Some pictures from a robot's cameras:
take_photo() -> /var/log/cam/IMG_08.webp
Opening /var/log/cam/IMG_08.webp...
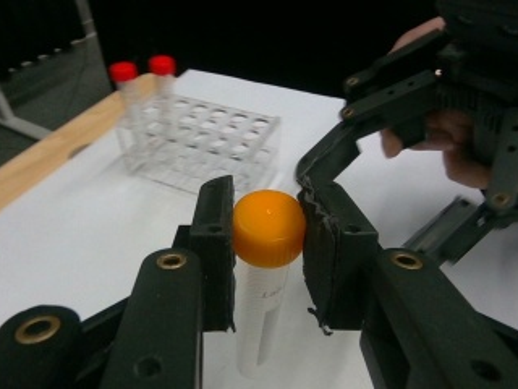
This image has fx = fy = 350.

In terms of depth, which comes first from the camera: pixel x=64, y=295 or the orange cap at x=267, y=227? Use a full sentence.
Between pixel x=64, y=295 and the orange cap at x=267, y=227, the lens is nearest to the orange cap at x=267, y=227.
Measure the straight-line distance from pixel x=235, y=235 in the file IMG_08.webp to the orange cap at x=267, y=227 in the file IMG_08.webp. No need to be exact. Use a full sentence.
Pixel x=235, y=235 in the file IMG_08.webp and the orange cap at x=267, y=227 in the file IMG_08.webp sit about 1 centimetre from each other.
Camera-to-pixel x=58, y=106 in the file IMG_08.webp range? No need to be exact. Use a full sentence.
In camera coordinates, pixel x=58, y=106 in the file IMG_08.webp has a depth of 172 centimetres.
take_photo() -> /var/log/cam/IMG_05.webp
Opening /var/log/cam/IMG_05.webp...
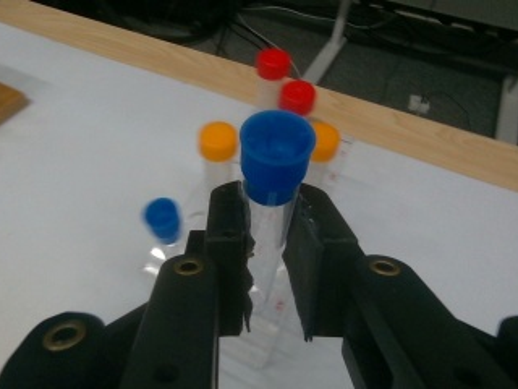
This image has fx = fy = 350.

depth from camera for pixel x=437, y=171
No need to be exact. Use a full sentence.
Seen from the camera, pixel x=437, y=171 lies at a depth of 35 centimetres.
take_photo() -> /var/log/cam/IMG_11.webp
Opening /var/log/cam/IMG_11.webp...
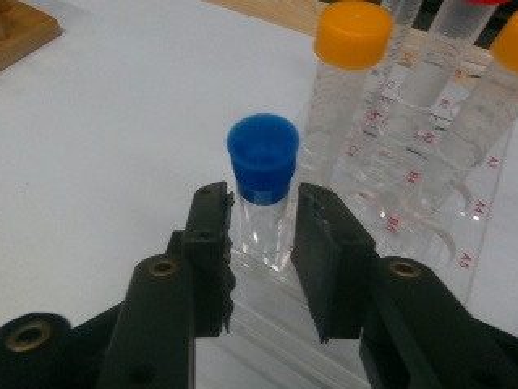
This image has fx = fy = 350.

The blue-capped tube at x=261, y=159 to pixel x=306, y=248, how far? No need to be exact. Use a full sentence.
The blue-capped tube at x=261, y=159 and pixel x=306, y=248 sit about 3 centimetres from each other.
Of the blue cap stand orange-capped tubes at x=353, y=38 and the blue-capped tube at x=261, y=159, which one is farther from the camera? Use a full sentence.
Between the blue-capped tube at x=261, y=159 and the blue cap stand orange-capped tubes at x=353, y=38, the one lying at greater depth is the blue cap stand orange-capped tubes.
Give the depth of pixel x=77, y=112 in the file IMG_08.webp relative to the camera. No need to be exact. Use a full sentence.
Measured from the camera, pixel x=77, y=112 in the file IMG_08.webp is 168 centimetres away.
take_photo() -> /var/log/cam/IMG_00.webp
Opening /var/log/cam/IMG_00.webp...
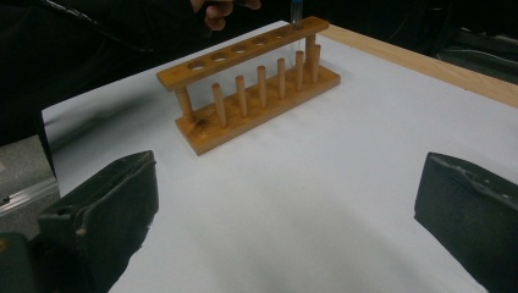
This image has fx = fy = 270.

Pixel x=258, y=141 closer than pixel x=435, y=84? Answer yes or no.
Yes
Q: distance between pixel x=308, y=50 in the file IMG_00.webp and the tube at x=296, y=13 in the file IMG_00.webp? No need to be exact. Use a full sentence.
The vector from pixel x=308, y=50 in the file IMG_00.webp to the tube at x=296, y=13 in the file IMG_00.webp has a length of 6 centimetres.
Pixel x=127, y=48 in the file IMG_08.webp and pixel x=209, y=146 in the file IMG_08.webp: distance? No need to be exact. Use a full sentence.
The straight-line distance between pixel x=127, y=48 in the file IMG_08.webp and pixel x=209, y=146 in the file IMG_08.webp is 129 centimetres.
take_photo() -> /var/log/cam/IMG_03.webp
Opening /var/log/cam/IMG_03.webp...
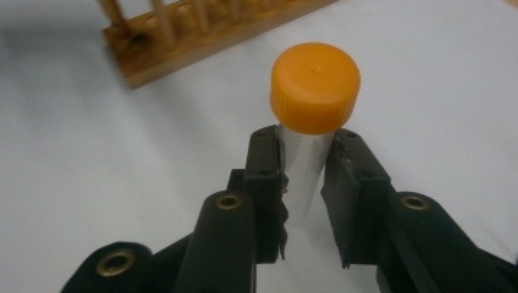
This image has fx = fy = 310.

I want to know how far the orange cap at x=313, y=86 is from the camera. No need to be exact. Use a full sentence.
Looking through the camera, the orange cap at x=313, y=86 is about 6 centimetres away.
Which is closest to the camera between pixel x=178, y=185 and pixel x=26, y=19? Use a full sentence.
Looking at pixel x=178, y=185 and pixel x=26, y=19, what sits nearer the lens is pixel x=178, y=185.
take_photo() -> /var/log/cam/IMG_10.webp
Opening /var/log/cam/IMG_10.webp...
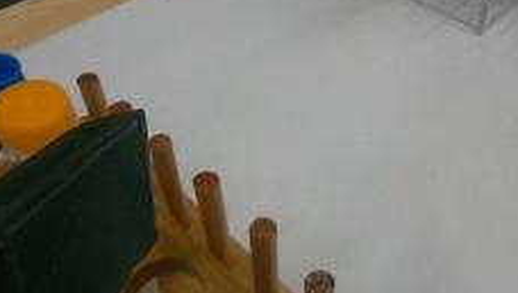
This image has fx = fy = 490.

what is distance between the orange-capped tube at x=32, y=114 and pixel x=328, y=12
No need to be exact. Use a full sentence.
In the real scene, the orange-capped tube at x=32, y=114 and pixel x=328, y=12 are separated by 29 centimetres, point to point.
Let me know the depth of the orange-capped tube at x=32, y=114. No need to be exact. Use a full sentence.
The orange-capped tube at x=32, y=114 sits 15 centimetres from the camera.
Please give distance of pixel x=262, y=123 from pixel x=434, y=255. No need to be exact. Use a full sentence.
The segment joining pixel x=262, y=123 and pixel x=434, y=255 has a length of 13 centimetres.
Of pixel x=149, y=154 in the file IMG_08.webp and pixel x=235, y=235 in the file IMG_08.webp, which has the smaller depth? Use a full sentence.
In the depth comparison of pixel x=149, y=154 in the file IMG_08.webp and pixel x=235, y=235 in the file IMG_08.webp, the closer one is pixel x=235, y=235 in the file IMG_08.webp.
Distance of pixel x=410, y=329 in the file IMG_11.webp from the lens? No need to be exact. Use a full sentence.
The z-distance from the camera to pixel x=410, y=329 in the file IMG_11.webp is 6 centimetres.
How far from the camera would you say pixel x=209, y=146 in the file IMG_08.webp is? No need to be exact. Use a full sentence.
Along the camera's viewing axis, pixel x=209, y=146 in the file IMG_08.webp is 33 centimetres out.
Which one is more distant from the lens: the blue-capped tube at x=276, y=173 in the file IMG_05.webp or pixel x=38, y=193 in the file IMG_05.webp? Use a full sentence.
Of the blue-capped tube at x=276, y=173 in the file IMG_05.webp and pixel x=38, y=193 in the file IMG_05.webp, the more distant from the viewpoint is pixel x=38, y=193 in the file IMG_05.webp.
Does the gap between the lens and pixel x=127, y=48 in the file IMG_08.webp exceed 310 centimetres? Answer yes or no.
No
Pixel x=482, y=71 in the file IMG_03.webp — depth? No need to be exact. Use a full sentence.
The distance from the camera to pixel x=482, y=71 in the file IMG_03.webp is 25 centimetres.
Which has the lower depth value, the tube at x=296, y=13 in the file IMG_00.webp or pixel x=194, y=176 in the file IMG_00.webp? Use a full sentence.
Of the tube at x=296, y=13 in the file IMG_00.webp and pixel x=194, y=176 in the file IMG_00.webp, the camera is closer to pixel x=194, y=176 in the file IMG_00.webp.
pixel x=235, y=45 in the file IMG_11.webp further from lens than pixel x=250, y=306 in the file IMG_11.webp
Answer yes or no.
Yes
